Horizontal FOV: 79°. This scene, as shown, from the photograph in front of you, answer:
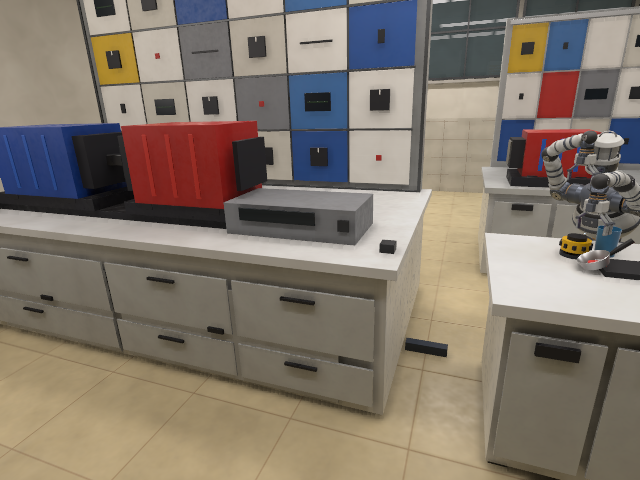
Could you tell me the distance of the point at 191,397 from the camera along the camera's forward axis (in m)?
2.170

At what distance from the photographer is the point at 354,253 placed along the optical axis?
1.849 metres

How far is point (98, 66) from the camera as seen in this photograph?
12.170 ft

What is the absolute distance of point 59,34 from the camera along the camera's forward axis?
4.691m

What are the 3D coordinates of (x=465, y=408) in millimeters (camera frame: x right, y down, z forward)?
(762, 882, 2034)

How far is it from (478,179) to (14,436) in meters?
6.680

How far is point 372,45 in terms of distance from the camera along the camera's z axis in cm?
282.8

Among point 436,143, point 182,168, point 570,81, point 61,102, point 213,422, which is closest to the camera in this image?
point 213,422

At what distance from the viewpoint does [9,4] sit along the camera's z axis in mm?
4164

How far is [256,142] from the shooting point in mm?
2317

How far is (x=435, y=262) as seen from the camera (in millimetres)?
3889

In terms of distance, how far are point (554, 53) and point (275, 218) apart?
136.98 inches

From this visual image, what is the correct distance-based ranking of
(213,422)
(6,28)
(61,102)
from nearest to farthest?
(213,422) → (6,28) → (61,102)

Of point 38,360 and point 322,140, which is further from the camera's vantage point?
point 322,140

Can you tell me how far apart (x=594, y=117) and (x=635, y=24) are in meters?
0.815

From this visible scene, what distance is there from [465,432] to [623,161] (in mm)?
3473

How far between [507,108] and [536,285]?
3.137 metres

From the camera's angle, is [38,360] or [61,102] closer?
[38,360]

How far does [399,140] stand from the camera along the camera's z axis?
2976 millimetres

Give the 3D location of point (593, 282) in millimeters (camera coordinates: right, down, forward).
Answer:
(1094, 170, 1554)

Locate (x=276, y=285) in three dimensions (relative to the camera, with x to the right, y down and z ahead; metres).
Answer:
(-0.218, 0.228, 1.949)

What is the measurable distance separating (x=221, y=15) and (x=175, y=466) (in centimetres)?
316.2

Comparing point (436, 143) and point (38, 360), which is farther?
point (436, 143)
